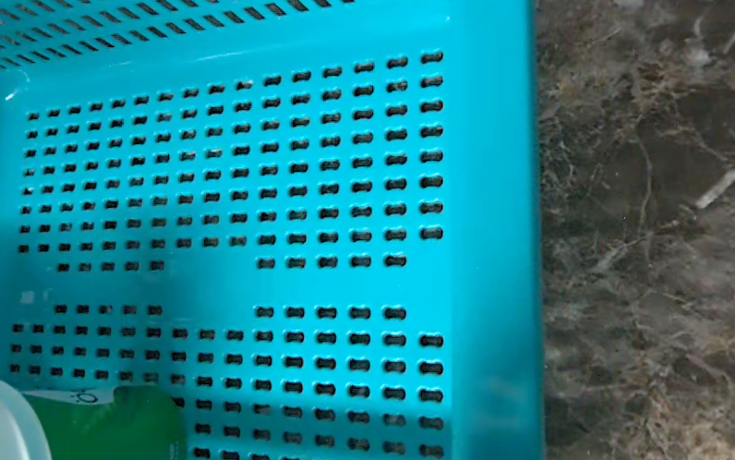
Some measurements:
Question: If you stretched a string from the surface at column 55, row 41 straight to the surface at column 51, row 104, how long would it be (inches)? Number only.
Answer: 2.0

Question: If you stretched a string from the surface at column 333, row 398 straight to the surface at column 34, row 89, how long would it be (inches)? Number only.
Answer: 8.9

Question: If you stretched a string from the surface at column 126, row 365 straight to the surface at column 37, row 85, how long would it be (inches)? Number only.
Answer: 5.7

